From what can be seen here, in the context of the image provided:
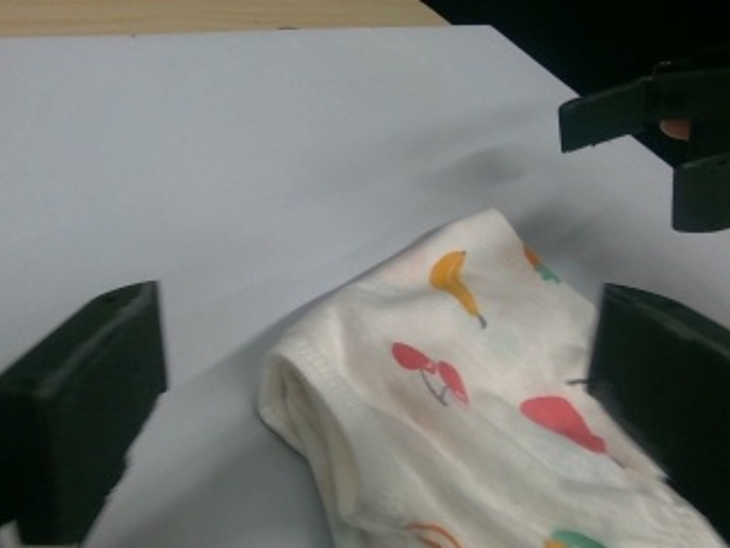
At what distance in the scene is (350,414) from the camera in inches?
5.16

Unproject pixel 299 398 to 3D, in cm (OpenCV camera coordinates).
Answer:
(-1.9, 3.5, 14.0)

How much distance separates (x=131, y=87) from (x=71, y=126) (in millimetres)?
40

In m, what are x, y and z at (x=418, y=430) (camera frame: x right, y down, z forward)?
(0.014, 0.042, 0.135)

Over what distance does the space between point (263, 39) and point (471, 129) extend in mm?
145

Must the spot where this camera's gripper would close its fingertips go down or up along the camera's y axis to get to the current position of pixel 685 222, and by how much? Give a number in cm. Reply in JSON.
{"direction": "up", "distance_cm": 2.3}

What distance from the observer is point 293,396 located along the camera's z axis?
14.1 centimetres

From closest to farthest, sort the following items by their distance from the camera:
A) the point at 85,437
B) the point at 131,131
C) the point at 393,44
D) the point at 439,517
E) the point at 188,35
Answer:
the point at 85,437 < the point at 439,517 < the point at 131,131 < the point at 188,35 < the point at 393,44

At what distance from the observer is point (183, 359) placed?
5.64 inches

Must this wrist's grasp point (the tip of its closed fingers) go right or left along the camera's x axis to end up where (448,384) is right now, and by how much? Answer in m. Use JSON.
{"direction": "right", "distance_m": 0.022}

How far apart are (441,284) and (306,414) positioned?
0.082 metres

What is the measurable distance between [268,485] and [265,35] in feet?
0.876

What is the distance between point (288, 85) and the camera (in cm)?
27.2

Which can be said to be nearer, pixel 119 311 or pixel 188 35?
pixel 119 311

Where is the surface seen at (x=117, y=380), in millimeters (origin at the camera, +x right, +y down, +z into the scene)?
(-36, 15, 69)

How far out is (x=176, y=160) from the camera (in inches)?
7.79

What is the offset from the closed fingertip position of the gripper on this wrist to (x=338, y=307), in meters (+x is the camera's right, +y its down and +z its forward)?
(-0.011, 0.004, 0.043)

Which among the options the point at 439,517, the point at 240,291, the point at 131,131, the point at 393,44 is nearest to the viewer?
the point at 439,517

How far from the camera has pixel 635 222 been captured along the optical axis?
1.143 feet

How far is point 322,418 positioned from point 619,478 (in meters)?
0.091

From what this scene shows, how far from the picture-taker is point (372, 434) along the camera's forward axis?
5.10 inches

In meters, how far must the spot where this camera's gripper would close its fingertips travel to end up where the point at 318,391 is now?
0.035

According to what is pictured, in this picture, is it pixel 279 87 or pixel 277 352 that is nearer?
pixel 277 352

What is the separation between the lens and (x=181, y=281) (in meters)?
0.160

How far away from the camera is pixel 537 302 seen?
215 mm

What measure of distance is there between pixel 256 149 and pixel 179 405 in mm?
130

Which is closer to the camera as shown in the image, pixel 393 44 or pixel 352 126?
pixel 352 126
